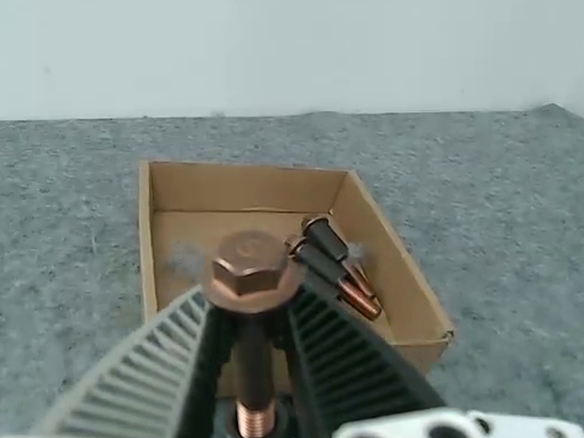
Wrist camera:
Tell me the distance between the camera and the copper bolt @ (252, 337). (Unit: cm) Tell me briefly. Looks like 11.7cm.
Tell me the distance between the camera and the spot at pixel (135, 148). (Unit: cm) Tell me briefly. Looks like 49.0cm.
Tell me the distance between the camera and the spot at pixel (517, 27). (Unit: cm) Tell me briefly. Looks like 66.9cm.
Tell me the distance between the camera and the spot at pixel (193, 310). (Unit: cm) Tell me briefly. Looks like 11.0cm.
